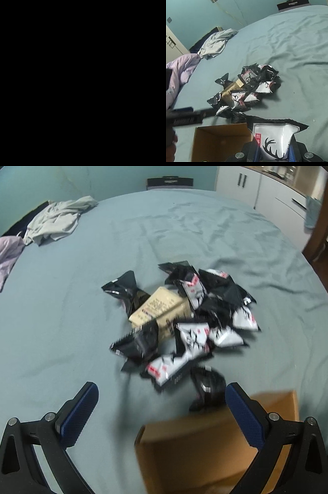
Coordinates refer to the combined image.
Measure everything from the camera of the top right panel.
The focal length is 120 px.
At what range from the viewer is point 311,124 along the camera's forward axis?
0.662ft

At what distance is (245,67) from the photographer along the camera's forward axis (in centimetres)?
38.8

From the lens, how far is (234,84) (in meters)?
0.354

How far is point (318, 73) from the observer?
269 millimetres

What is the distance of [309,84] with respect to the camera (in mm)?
266

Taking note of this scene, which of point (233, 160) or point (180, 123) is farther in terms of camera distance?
point (180, 123)

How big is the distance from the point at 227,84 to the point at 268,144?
0.335 metres

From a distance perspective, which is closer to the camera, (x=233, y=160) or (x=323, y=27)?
(x=233, y=160)

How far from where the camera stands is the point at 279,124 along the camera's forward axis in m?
0.104

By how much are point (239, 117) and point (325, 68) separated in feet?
0.857

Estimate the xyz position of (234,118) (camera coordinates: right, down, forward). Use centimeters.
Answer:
(-3.5, 9.4, 29.4)

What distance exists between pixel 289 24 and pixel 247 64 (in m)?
0.331

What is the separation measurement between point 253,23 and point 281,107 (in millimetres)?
765

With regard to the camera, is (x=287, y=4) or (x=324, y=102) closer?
(x=324, y=102)

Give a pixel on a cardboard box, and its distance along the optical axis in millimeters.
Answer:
(220, 145), 290 millimeters

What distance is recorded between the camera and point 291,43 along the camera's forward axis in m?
0.416

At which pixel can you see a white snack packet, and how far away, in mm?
(275, 139), 94 mm

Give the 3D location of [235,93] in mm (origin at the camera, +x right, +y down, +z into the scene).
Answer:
(-32, 34, 340)

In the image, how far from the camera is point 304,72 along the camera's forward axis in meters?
0.297
